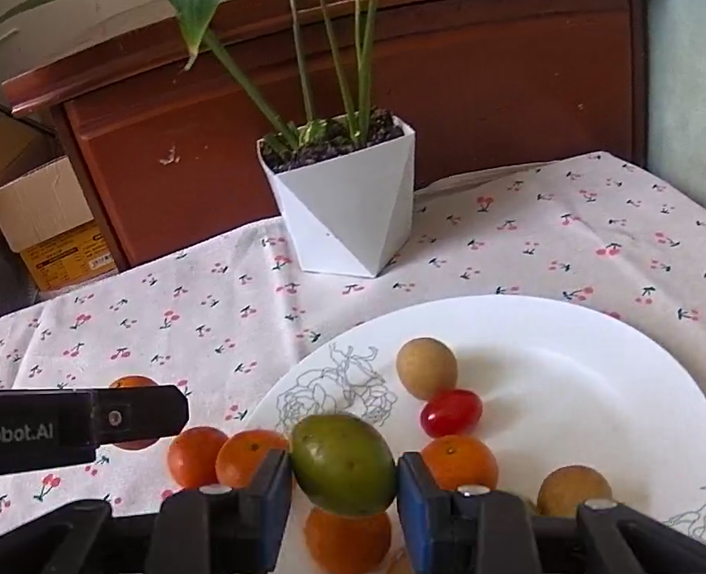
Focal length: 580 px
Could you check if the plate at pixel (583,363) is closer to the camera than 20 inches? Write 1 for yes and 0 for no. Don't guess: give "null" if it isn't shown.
1
